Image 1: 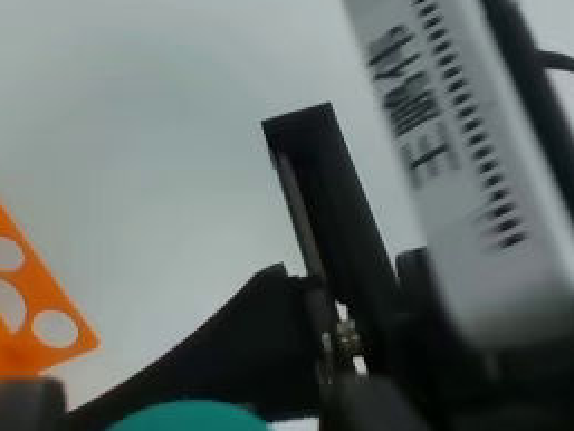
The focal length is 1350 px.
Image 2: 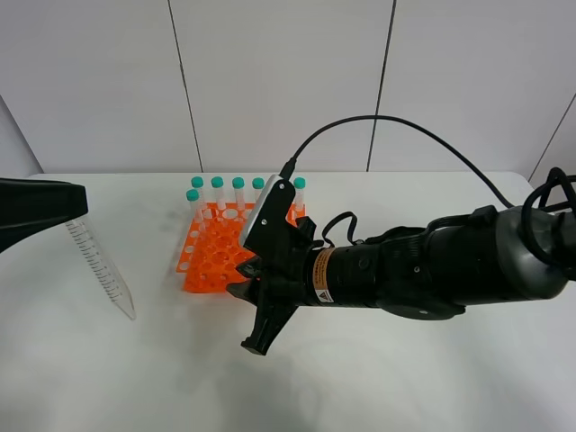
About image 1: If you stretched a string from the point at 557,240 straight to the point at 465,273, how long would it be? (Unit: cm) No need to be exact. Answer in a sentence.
The direct distance between the point at 557,240 and the point at 465,273 works out to 2 centimetres.
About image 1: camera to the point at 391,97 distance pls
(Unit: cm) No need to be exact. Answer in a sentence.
The depth of the point at 391,97 is 30 centimetres.
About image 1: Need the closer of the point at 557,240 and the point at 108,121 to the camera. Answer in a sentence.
Of the point at 557,240 and the point at 108,121, the camera is closer to the point at 557,240.
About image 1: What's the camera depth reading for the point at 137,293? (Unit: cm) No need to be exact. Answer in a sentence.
The camera is separated from the point at 137,293 by 52 centimetres.
